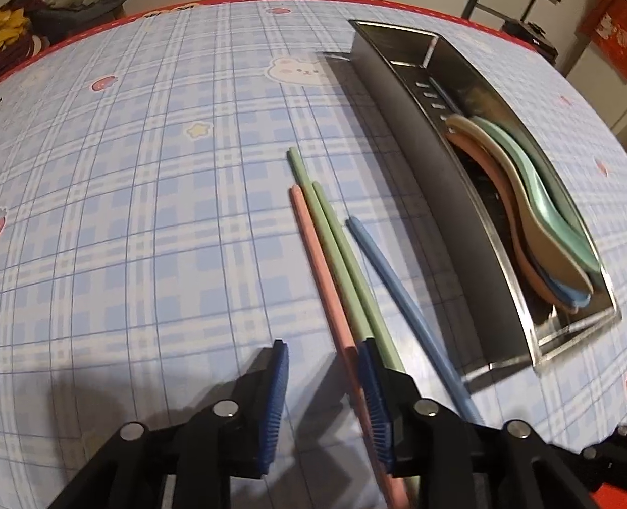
(1) For this image, determine the depth of point x=377, y=63.
1. 2.0 inches
2. 7.6 inches
3. 3.9 inches
Solution: 2. 7.6 inches
(2) How much farther than point x=272, y=422 is point x=327, y=318 from the camera?
1. 0.8 inches
2. 1.4 inches
3. 2.4 inches
4. 4.3 inches
Solution: 3. 2.4 inches
(3) How far from the camera would you say point x=501, y=443 is?
1. 1.2 inches
2. 2.2 inches
Solution: 2. 2.2 inches
(4) How far do you reckon point x=584, y=199 is from point x=327, y=318?
1. 37.4 inches
2. 11.0 inches
3. 20.3 inches
Solution: 2. 11.0 inches
(5) Say how far point x=377, y=63 is from point x=501, y=443.
1. 4.3 inches
2. 9.1 inches
3. 2.1 inches
4. 19.1 inches
Solution: 2. 9.1 inches
(6) What's the 3D distance point x=272, y=422 to point x=133, y=71?
1. 11.9 inches
2. 24.4 inches
3. 50.1 inches
4. 102.9 inches
Solution: 1. 11.9 inches
(7) Is point x=133, y=71 nearer to the point the photo was taken from than point x=419, y=255?
1. No
2. Yes
Solution: 1. No
(8) Along the viewing direction, how far away is point x=584, y=199?
1. 4.7 inches
2. 1.5 inches
3. 8.4 inches
4. 2.7 inches
Solution: 3. 8.4 inches
